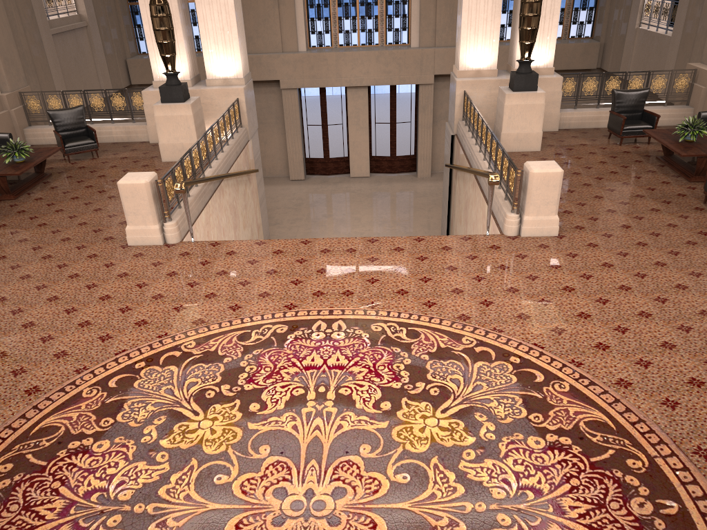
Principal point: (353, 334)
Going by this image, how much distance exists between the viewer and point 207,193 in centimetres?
892

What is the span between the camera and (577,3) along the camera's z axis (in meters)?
17.1

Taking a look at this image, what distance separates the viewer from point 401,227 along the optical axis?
1561 cm

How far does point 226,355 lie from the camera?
5.45 metres

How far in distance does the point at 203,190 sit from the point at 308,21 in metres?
11.3

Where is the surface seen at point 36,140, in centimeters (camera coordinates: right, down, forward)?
(-631, -387, 1212)

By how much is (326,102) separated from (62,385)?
49.7 ft

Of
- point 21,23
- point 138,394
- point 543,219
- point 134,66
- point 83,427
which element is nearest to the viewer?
point 83,427

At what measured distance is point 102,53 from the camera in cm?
1615

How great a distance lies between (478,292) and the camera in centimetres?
625

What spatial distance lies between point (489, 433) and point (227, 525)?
1.95 meters

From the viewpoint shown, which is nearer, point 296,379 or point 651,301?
point 296,379

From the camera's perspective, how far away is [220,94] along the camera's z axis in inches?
450

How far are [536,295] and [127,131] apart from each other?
9.31 meters

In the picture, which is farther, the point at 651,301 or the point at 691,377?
the point at 651,301

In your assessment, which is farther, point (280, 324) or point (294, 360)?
point (280, 324)

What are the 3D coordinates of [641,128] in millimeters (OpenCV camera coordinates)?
(4950, -3553, 10447)

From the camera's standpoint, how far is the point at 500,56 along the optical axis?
17.1 meters

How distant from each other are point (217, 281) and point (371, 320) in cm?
191

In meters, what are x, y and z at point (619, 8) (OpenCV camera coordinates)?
(6.99, -8.57, 15.98)

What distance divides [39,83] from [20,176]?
13.1 ft

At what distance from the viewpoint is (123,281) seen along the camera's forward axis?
22.2 ft

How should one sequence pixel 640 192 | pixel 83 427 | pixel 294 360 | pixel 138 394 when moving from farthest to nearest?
pixel 640 192 → pixel 294 360 → pixel 138 394 → pixel 83 427
